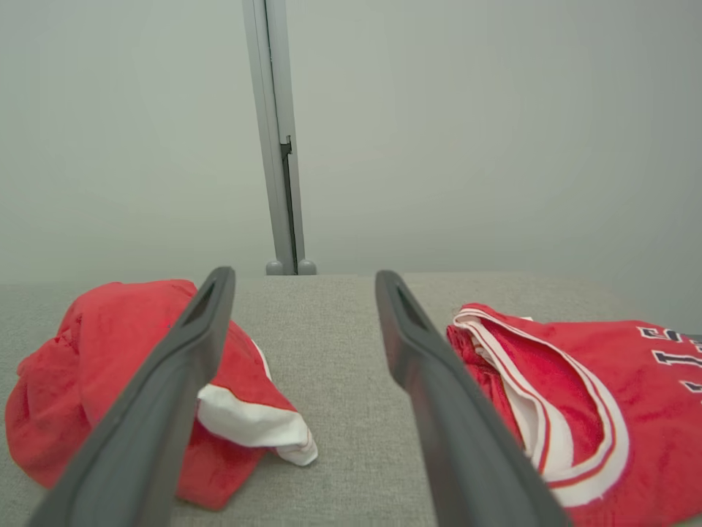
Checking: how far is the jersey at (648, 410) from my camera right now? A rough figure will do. 251 mm
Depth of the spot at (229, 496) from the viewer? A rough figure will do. 200 mm
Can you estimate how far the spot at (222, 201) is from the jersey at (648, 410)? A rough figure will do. 676 mm
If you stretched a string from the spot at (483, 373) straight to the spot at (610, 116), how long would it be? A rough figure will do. 573 mm
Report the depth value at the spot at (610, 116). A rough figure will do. 627 mm
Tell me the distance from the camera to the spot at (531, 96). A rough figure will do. 615 mm
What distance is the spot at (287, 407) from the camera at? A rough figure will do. 221 mm
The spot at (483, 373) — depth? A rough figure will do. 288 mm
